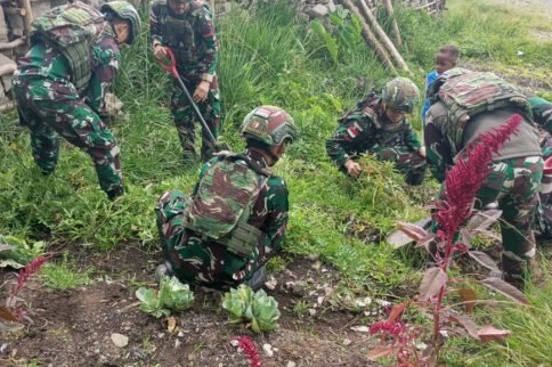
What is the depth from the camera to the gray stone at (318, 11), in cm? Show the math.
Edge pixels: (306, 14), (326, 6)
True span across the line of sight: about 28.2 cm
Span in pixels = sqrt((326 - 306)^2 + (14 - 6)^2) = 22 px
Focal length: about 610 px
Depth = focal length * true span / span in pixels = 610 * 28.2 / 22 = 781.9 cm
